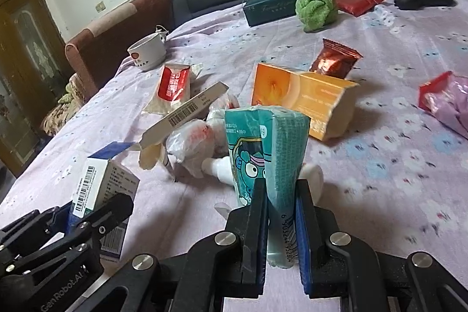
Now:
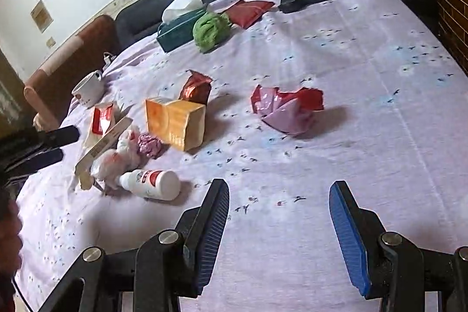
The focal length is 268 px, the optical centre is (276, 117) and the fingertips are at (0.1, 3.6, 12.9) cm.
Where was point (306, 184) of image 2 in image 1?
out of view
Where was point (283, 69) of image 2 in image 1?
[429, 65]
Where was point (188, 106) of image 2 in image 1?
[336, 82]
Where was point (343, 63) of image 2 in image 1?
out of view
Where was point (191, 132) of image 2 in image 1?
[338, 115]
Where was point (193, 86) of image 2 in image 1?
[334, 59]
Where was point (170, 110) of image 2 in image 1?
[309, 81]
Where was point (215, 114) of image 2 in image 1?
[355, 100]
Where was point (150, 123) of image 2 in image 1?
[258, 95]
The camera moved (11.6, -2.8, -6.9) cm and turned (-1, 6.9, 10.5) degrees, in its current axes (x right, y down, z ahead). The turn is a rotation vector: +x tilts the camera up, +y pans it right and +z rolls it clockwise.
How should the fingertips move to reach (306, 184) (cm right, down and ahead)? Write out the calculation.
Same point in image 1: out of view, so can't triangulate
Estimated depth ≈ 20.8 cm
Right of the camera = (x - centre x) × depth / focal length = (306 - 276) × 20.8 / 268 = 2.3 cm
Down from the camera = (y - centre y) × depth / focal length = (184 - 117) × 20.8 / 268 = 5.2 cm
From the fingertips = (right, down, depth) - fingertips = (2.3, 5.2, 20.8) - (0.1, 3.6, 12.9) = (2.2, 1.6, 7.9) cm
Would closing now pinch that exact spot? no
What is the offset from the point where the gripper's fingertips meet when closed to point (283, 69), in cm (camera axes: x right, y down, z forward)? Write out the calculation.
Same point in image 1: (429, 65)
Lens distortion: too large to triangulate
Estimated depth ≈ 34.5 cm
Right of the camera = (x - centre x) × depth / focal length = (283 - 276) × 34.5 / 268 = 0.9 cm
Down from the camera = (y - centre y) × depth / focal length = (69 - 117) × 34.5 / 268 = -6.2 cm
From the fingertips = (right, down, depth) - fingertips = (0.9, -6.2, 34.5) - (0.1, 3.6, 12.9) = (0.8, -9.8, 21.6) cm
Would closing now pinch that exact spot? no
